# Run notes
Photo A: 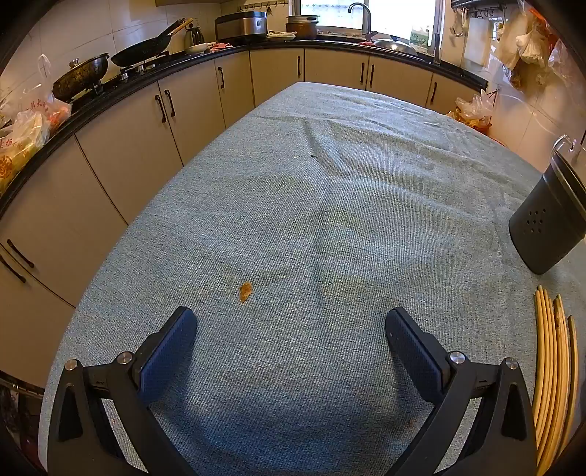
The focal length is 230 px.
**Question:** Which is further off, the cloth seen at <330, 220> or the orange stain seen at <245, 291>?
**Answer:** The cloth.

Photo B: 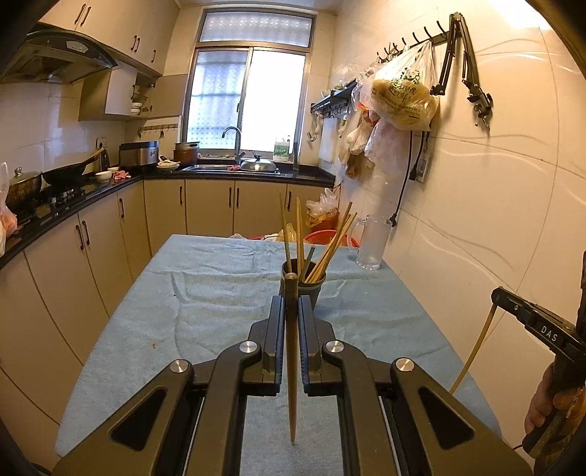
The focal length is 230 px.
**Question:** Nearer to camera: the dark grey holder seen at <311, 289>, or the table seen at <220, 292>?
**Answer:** The dark grey holder.

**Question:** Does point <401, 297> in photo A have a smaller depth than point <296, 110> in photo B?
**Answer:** Yes.

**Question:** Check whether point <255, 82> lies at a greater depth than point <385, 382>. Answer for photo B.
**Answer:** Yes.

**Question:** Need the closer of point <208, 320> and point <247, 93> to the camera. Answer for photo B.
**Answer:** Point <208, 320>.

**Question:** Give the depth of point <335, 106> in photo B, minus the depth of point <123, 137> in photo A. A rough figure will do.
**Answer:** 35 inches.

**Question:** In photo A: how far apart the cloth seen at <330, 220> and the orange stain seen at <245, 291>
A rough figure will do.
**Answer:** 3 inches.

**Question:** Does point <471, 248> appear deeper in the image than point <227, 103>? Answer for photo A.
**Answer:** No.

